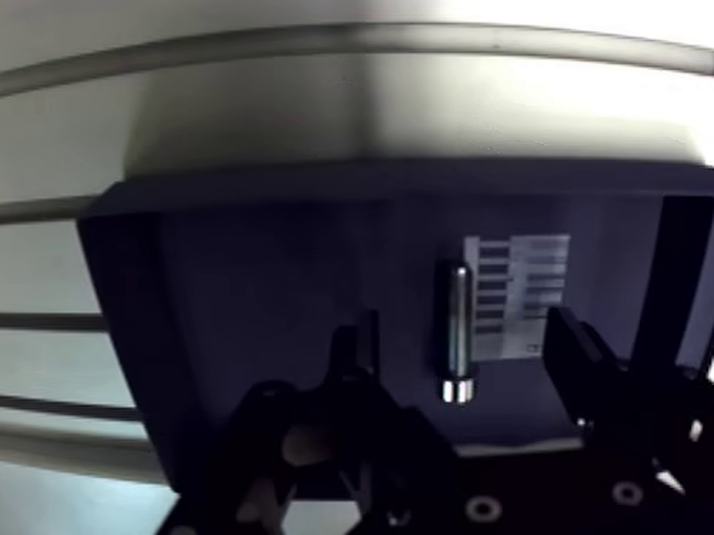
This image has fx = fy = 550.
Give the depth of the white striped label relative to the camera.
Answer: approximately 18.3 centimetres
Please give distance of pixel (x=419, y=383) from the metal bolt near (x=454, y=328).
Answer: approximately 3.3 centimetres
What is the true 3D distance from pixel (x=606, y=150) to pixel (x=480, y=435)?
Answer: approximately 12.4 centimetres
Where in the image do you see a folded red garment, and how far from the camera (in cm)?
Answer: no folded red garment in view
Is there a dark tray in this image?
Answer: yep
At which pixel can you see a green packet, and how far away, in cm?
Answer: not in the image
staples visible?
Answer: nope
